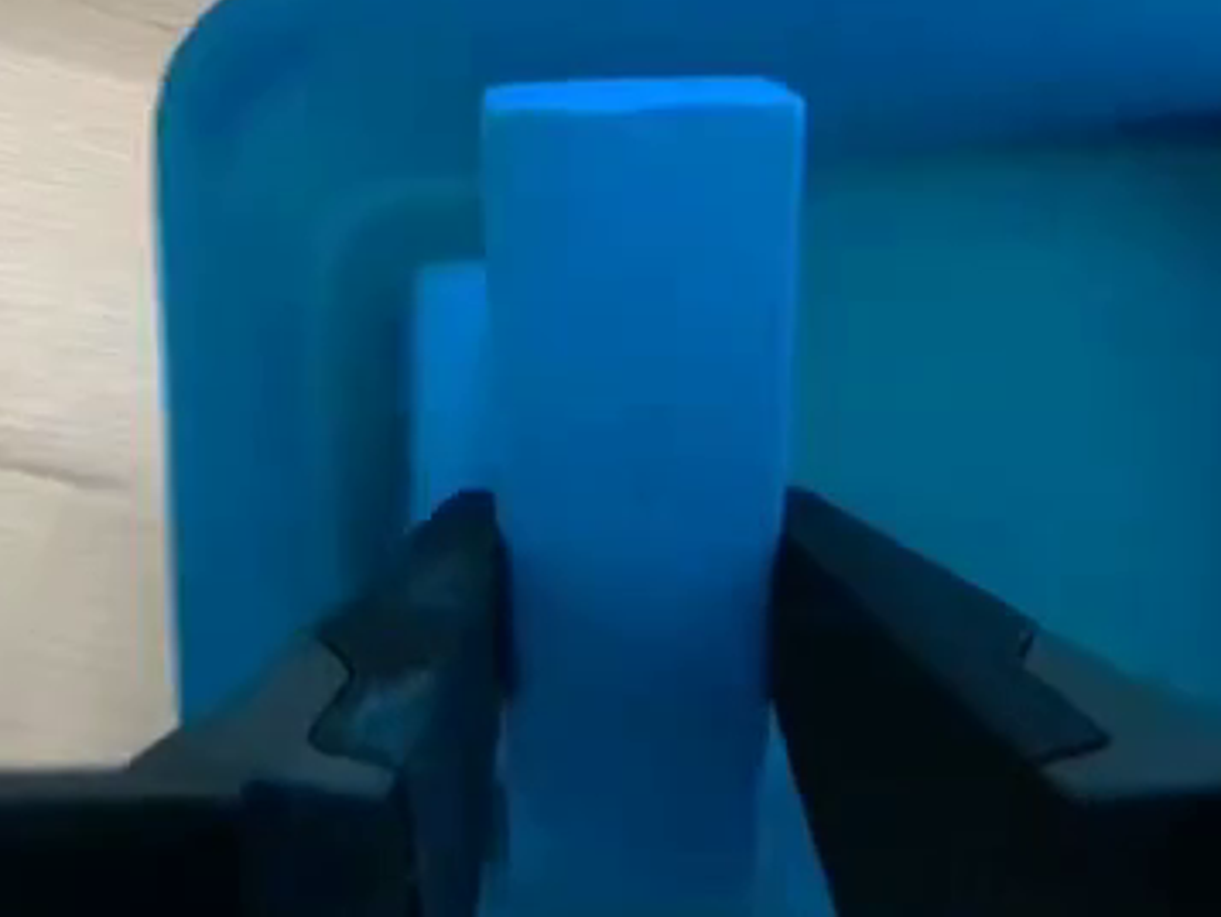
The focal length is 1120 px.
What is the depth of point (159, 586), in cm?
18.0
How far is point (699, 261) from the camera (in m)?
0.088
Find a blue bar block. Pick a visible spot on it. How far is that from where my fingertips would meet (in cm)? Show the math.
Where the fingertips would meet: at (625, 562), depth ≈ 10.9 cm
Blue bar block: at (637, 169), depth ≈ 8.6 cm
Forward = object depth − fingertip depth = 8.6 − 10.9 = -2.3 cm
Right of the fingertips ≈ -0.1 cm
Down from the fingertips ≈ -3.4 cm
Straight-line distance = √(forward² + right² + down²) = √((-2.3)² + (-0.1)² + (-3.4)²) = 4.1 cm
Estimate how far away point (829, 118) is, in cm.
16.1
